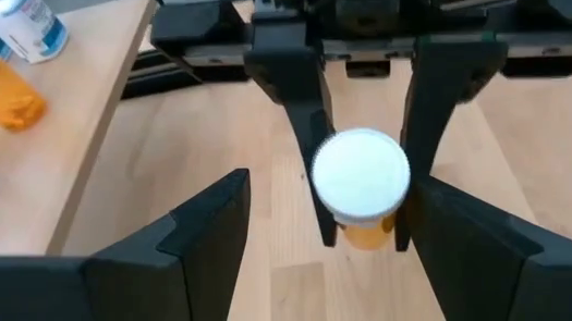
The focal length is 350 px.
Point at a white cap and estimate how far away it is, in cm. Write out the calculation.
Position in the image: (361, 170)
Edges: (317, 192), (406, 157)
Size in the image = sqrt((406 - 317)^2 + (192 - 157)^2) = 96 px
Actual size: about 2.5 cm
Distance from the camera = focal length * actual size / size in the image = 350 * 2.5 / 96 = 9.1 cm
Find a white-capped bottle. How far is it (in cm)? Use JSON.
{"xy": [20, 16], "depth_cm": 31.9}
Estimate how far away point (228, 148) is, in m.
0.422
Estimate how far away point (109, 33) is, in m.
0.360
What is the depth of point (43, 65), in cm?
34.8
